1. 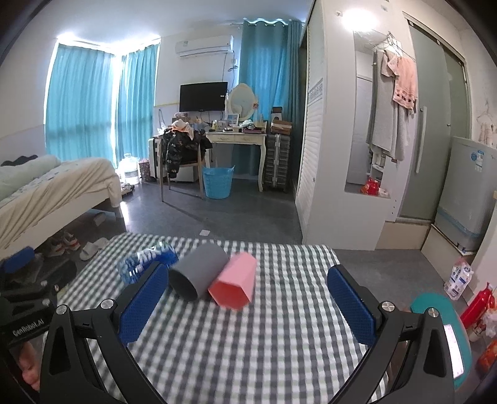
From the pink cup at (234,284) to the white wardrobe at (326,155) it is 1.019m.
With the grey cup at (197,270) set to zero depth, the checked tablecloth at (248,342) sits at -0.057m.
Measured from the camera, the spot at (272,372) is 0.185m away.
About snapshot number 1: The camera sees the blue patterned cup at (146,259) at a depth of 0.289m.
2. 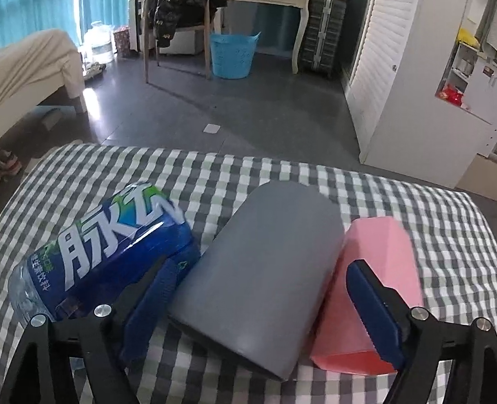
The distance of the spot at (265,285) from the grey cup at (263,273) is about 0.006m.
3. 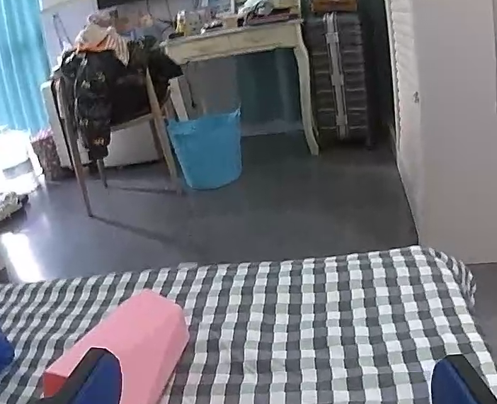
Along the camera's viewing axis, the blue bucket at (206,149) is 1.979m out.
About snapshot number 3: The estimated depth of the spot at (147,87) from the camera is 1.819m.
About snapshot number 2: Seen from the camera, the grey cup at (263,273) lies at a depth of 0.104m.
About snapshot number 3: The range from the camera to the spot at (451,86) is 0.959m.
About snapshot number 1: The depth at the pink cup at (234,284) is 0.266m.
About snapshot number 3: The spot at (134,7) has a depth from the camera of 2.578m.
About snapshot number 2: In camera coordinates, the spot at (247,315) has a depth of 0.090m.
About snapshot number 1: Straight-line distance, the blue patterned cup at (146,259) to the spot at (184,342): 0.153m.
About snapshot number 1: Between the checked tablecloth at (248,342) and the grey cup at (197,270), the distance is 0.138m.
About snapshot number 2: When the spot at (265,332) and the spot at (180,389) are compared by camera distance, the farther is the spot at (180,389).
